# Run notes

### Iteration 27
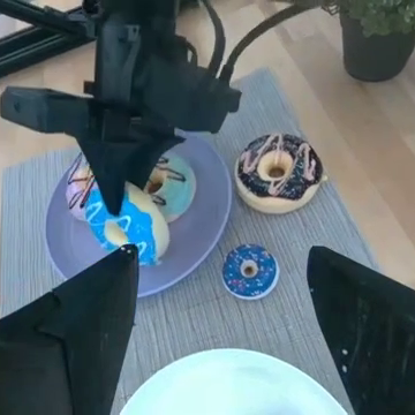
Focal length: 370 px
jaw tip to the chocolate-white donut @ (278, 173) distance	276mm.

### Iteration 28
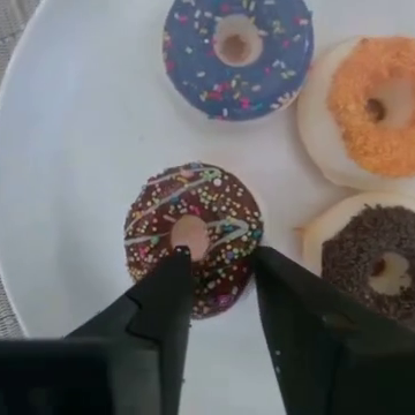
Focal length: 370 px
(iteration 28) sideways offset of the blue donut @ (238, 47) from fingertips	Right 4mm.

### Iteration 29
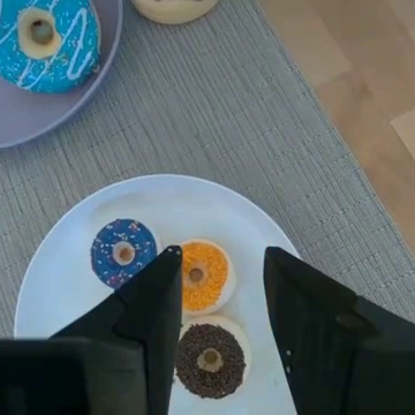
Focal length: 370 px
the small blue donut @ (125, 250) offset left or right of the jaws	Left 55mm.

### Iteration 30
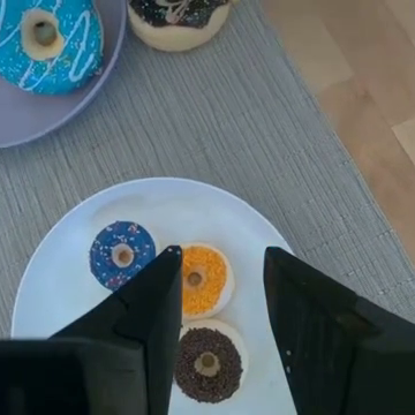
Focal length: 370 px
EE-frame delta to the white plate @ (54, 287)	Left 107mm, then down 88mm, then forward 128mm.
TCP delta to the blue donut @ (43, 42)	Left 117mm, then up 74mm, then forward 192mm.
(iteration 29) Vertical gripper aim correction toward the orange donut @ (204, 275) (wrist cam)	Down.
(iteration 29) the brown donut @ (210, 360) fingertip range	136mm.
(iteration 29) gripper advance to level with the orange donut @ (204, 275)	109mm.
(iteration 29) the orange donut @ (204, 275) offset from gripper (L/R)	Left 3mm.
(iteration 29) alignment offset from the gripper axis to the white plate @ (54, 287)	Left 107mm, then down 88mm.
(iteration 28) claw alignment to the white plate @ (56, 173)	Left 58mm, then up 22mm.
